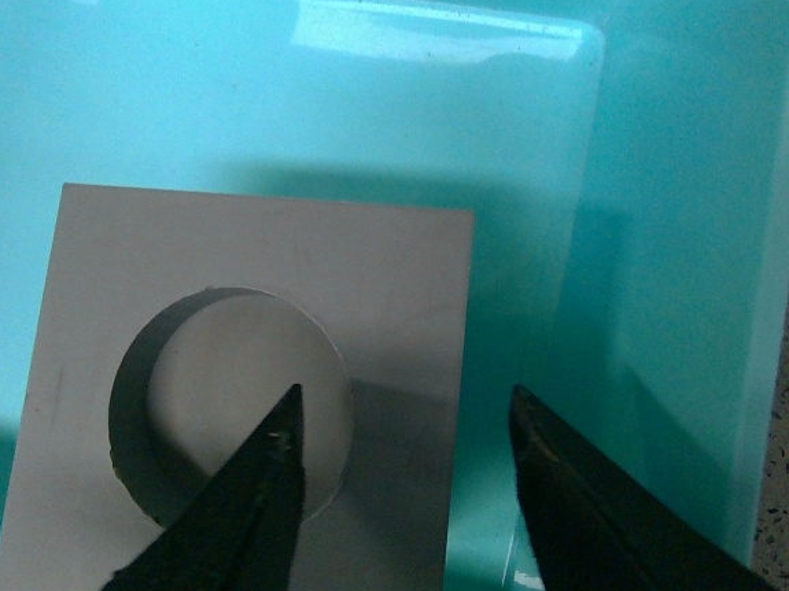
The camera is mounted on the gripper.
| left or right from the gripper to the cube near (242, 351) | Left |
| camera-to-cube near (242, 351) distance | 11.8 cm |
